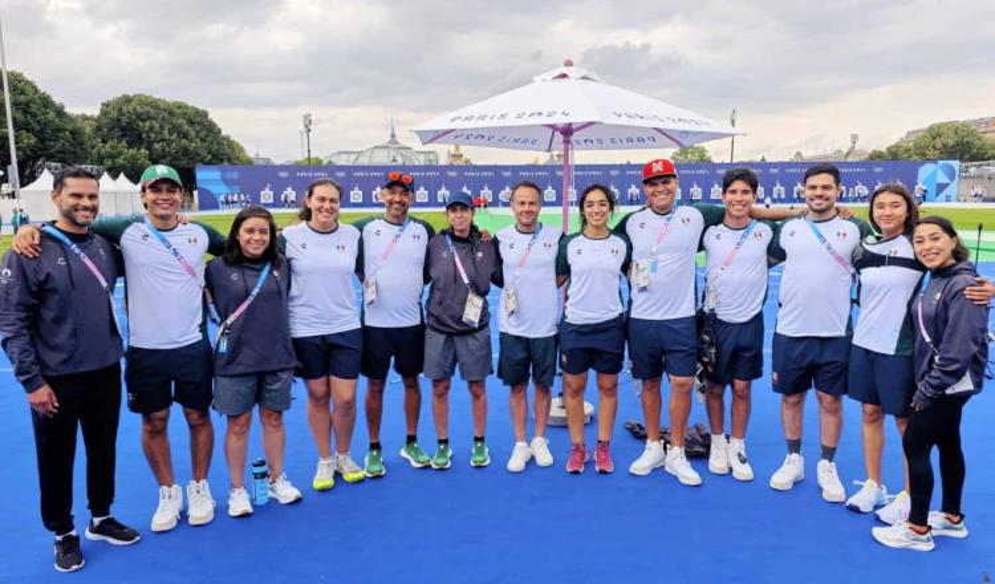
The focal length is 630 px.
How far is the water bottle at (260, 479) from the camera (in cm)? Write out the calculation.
Edges: (258, 459), (262, 505)
Real size ≈ 28.6 cm
Size in pixels = √((262 − 258)² + (505 − 459)²) = 46 px
Depth = focal length × real size / size in pixels = 630 × 28.6 / 46 = 391.7 cm
